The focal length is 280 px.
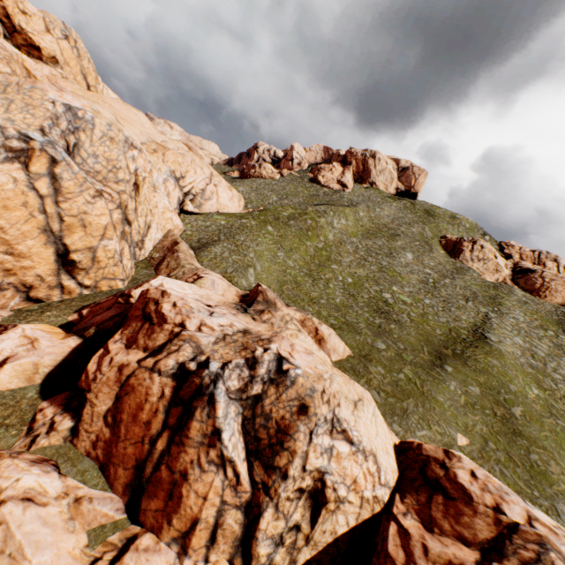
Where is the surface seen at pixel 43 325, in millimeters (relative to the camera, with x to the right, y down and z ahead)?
(-16444, 2948, 19453)

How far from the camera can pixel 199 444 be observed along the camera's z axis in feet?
38.7

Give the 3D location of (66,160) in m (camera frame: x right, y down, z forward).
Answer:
(-15.26, -8.64, 19.97)

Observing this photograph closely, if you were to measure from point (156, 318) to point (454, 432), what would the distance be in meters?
22.4

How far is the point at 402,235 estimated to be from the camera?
205 feet

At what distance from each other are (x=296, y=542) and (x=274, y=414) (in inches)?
192

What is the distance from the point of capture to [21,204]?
18719 mm

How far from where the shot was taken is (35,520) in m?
9.98

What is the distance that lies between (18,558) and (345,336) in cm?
2582

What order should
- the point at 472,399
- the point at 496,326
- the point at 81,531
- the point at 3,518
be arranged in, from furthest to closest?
1. the point at 496,326
2. the point at 472,399
3. the point at 81,531
4. the point at 3,518

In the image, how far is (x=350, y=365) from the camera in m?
25.3

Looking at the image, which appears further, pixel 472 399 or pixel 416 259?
pixel 416 259

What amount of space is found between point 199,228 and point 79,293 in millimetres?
18670

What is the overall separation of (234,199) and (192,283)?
27580 mm

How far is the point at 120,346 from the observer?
52.1 feet

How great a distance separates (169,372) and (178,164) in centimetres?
3283

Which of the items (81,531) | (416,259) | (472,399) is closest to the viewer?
(81,531)

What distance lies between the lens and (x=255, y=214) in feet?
156

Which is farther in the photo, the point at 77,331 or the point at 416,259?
the point at 416,259

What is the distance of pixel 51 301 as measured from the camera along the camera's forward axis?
75.0ft

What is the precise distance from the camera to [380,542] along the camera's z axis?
1130 cm

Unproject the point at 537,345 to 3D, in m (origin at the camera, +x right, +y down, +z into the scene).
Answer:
(32.63, 8.09, 36.19)

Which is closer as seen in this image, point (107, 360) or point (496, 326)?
point (107, 360)
